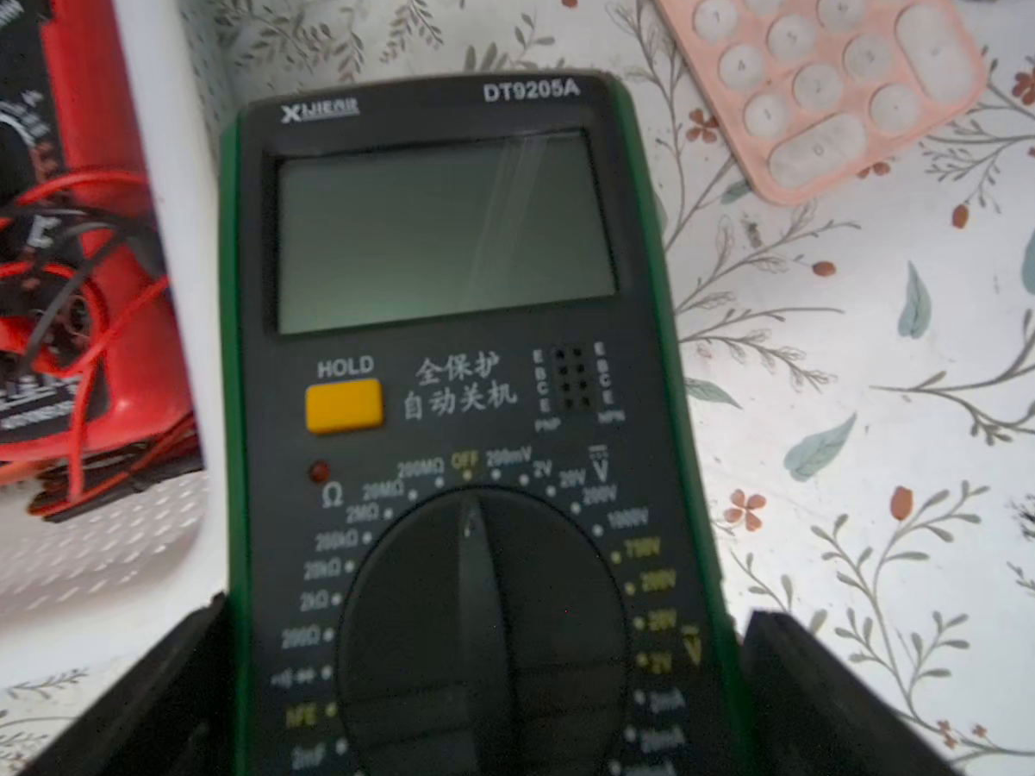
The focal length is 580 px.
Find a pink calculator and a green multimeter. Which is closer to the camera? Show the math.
Pink calculator: pixel (797, 2), depth ≈ 22.7 cm
Green multimeter: pixel (449, 342), depth ≈ 9.2 cm
Compare the depths: 9.2 < 22.7
Closer: green multimeter
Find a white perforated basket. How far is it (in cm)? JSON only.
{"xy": [198, 270], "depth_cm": 15.3}
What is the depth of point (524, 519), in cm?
8.2
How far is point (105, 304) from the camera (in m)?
0.18
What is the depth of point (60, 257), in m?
0.18
